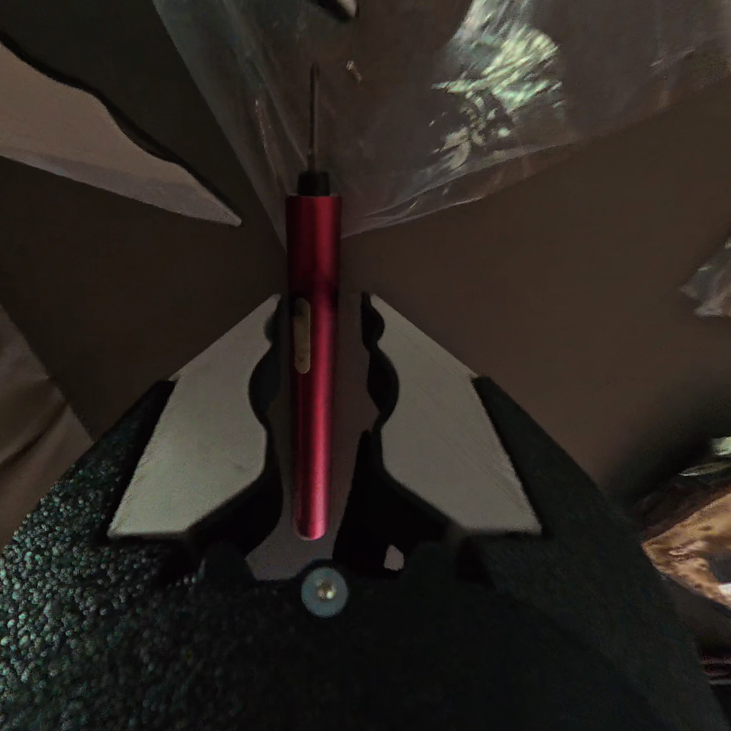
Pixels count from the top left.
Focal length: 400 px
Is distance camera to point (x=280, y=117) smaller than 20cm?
yes
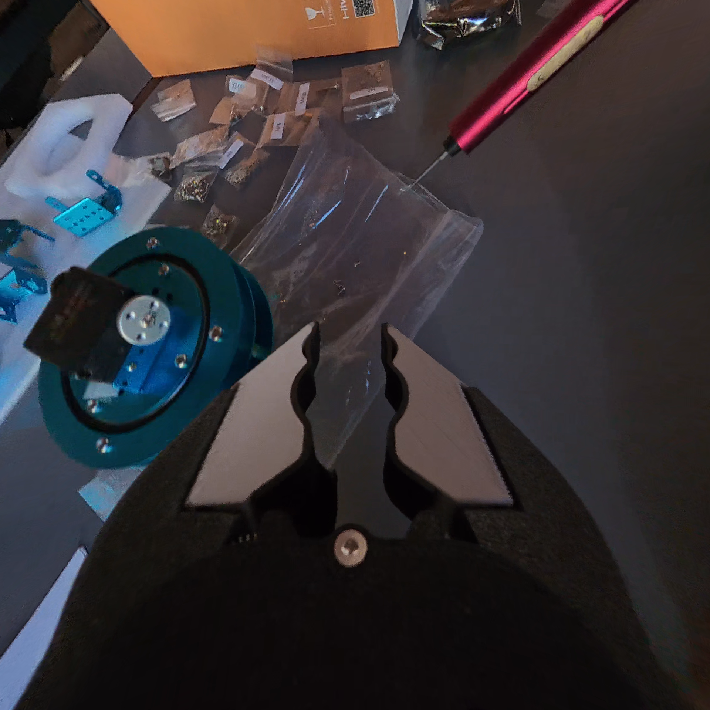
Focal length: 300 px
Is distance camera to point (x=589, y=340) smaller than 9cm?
no
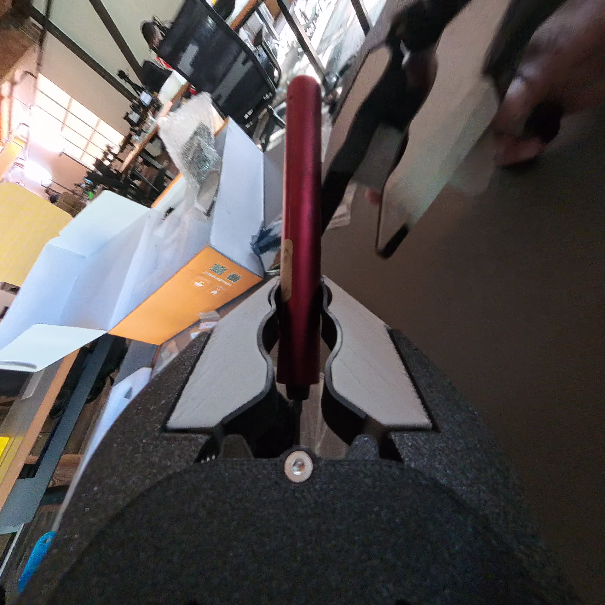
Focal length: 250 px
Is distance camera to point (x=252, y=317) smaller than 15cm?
yes
